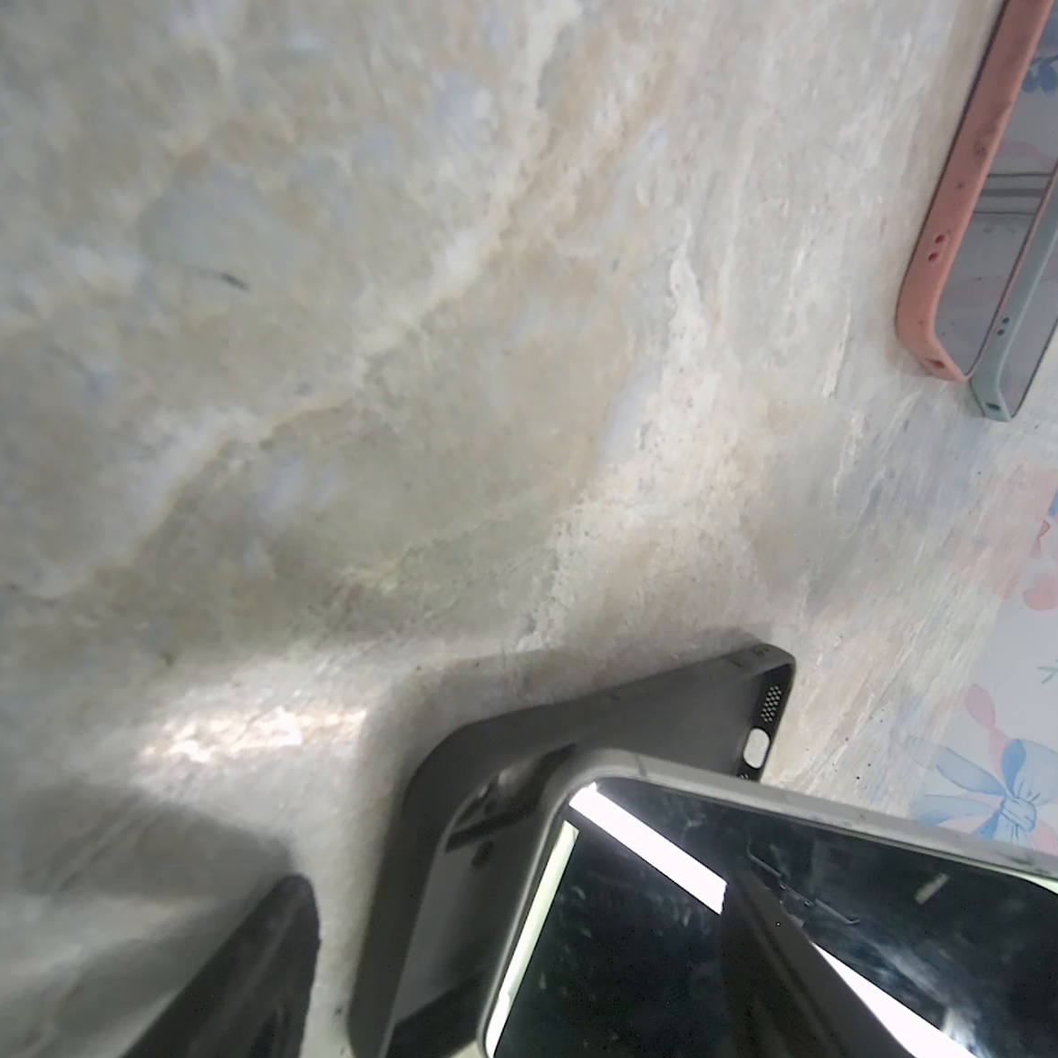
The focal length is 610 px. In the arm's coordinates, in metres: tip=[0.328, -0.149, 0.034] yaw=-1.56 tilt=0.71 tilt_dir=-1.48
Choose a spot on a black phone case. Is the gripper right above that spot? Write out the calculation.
Black phone case: at (463, 931)
Spot straight below the gripper: (421, 810)
Offset right in the picture ≈ 0.006 m
Offset up in the picture ≈ -0.032 m
Picture right, in the arm's axes = (cos(yaw), sin(yaw)) = (cos(-1.56), sin(-1.56)) = (0.011, -1.000)
Picture up, in the arm's axes = (-sin(yaw), cos(yaw)) = (1.000, 0.011)
Move = offset right × picture right + offset up × picture up = 0.006 × (0.011, -1.000) + (-0.032) × (1.000, 0.011) = (-0.032, -0.006) m
Goal = tip + move = (0.328, -0.149) + (-0.032, -0.006) = (0.296, -0.155) m
Length of the move = √((-0.032)² + (-0.006)²) = 0.033 m
Lined up (within 0.02 m)? 0.033 ≥ 0.02, so no
